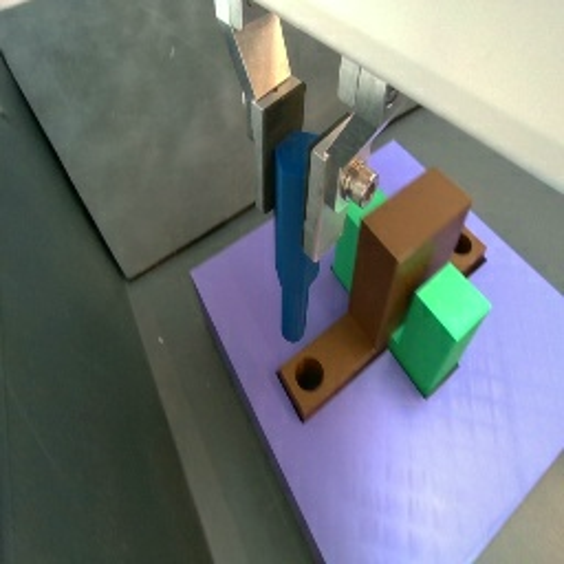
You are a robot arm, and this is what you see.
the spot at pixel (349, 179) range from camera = 11.2 cm
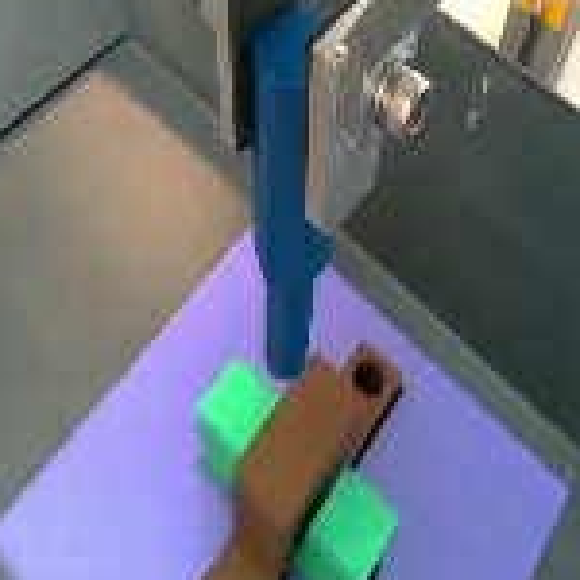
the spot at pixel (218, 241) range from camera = 47.3 cm
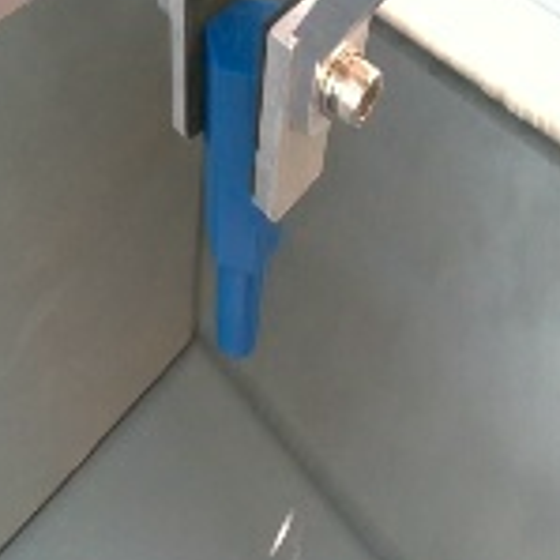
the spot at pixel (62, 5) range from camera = 35.8 cm
